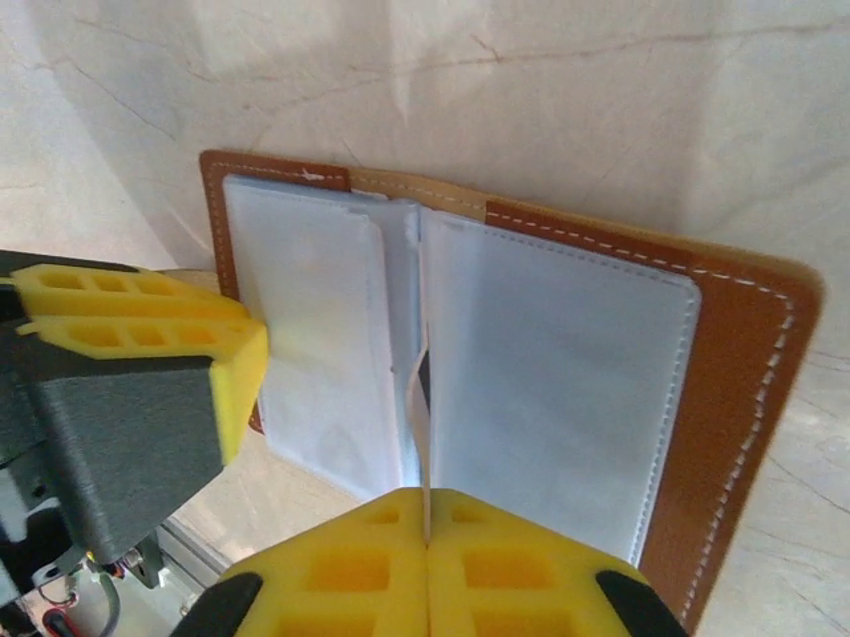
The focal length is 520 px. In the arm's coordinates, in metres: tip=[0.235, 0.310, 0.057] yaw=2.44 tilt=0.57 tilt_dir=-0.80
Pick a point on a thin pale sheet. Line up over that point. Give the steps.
Thin pale sheet: pixel (419, 405)
Spot straight below the gripper: (505, 424)
Offset right in the picture ≈ -0.021 m
Offset up in the picture ≈ -0.001 m
Picture right, in the arm's axes = (cos(yaw), sin(yaw)) = (cos(2.44), sin(2.44)) = (-0.764, 0.645)
Picture up, in the arm's axes = (-sin(yaw), cos(yaw)) = (-0.645, -0.764)
Move = offset right × picture right + offset up × picture up = -0.021 × (-0.764, 0.645) + (-0.001) × (-0.645, -0.764) = (0.017, -0.013) m
New position = tip + move = (0.235, 0.310) + (0.017, -0.013) = (0.252, 0.297) m
Distance to move = √(0.017² + (-0.013)²) = 0.021 m
Lined up to begin with (within 0.02 m)? 0.021 ≥ 0.02, so no
